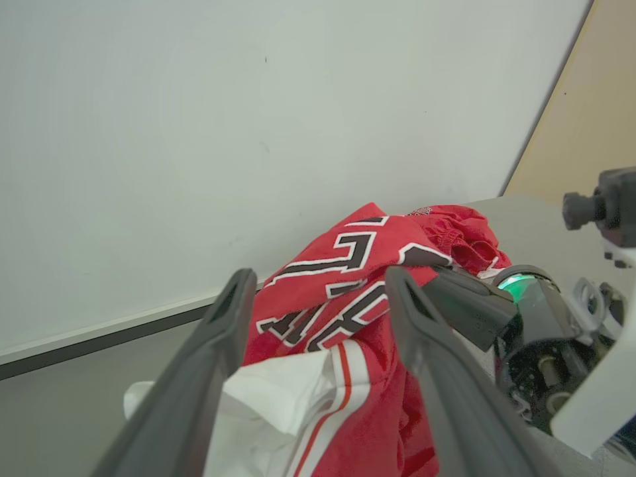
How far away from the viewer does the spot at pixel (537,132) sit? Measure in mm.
1352 mm

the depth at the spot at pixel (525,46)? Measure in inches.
44.0 in

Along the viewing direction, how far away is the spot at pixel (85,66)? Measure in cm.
44.9 cm

